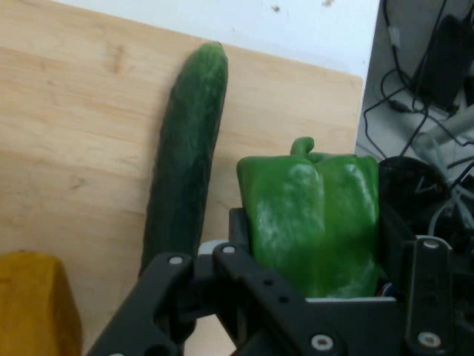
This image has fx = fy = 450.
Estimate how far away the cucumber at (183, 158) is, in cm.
30.3
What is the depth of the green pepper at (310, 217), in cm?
17.8
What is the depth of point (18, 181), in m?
0.310
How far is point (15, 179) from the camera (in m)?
0.309
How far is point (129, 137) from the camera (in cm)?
32.9
